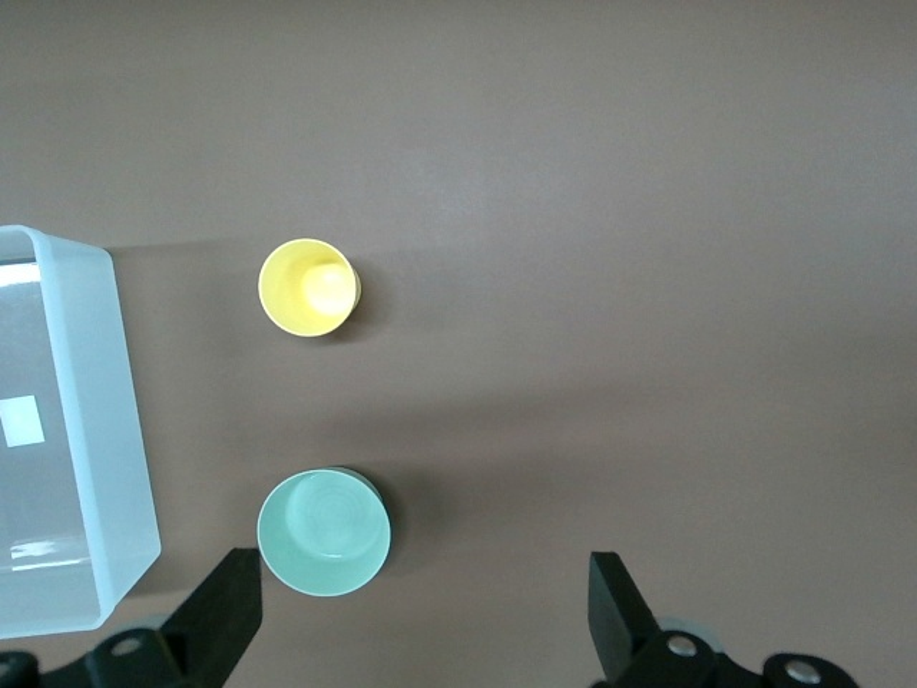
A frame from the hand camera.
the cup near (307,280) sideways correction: Left: 13.5 centimetres
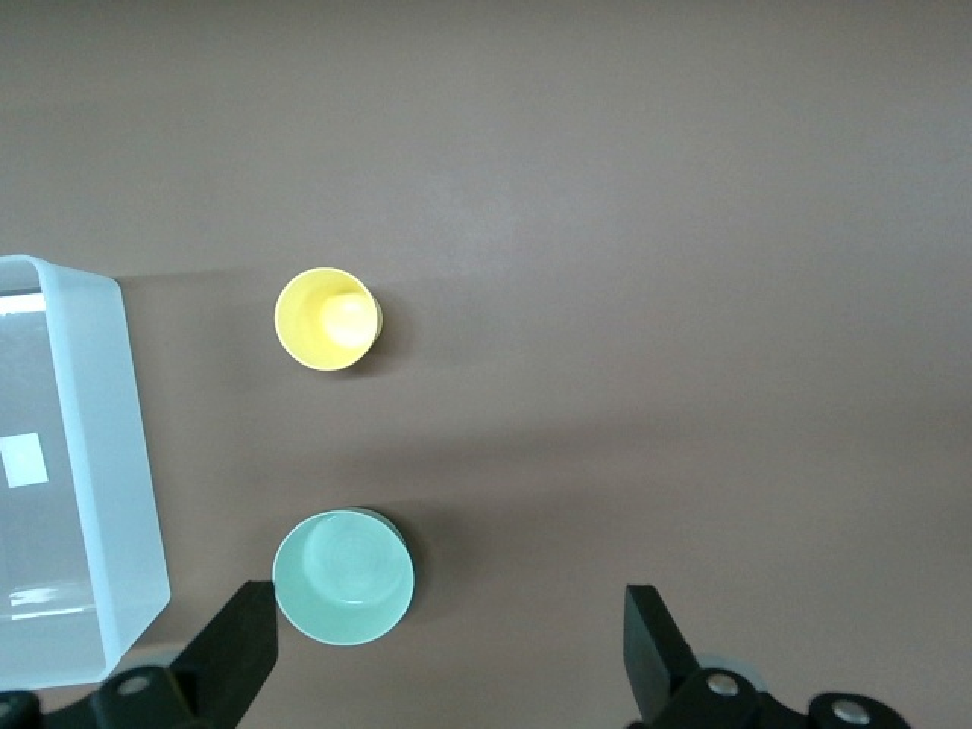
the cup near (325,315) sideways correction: Left: 13.6 centimetres
